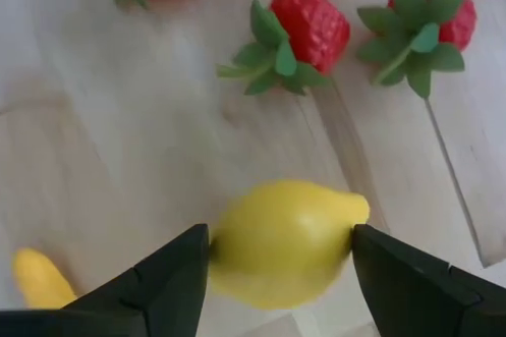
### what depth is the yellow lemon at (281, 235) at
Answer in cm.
10

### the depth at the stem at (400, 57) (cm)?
11

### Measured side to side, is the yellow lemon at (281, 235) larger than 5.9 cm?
No

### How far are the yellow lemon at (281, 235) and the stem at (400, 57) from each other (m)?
0.07

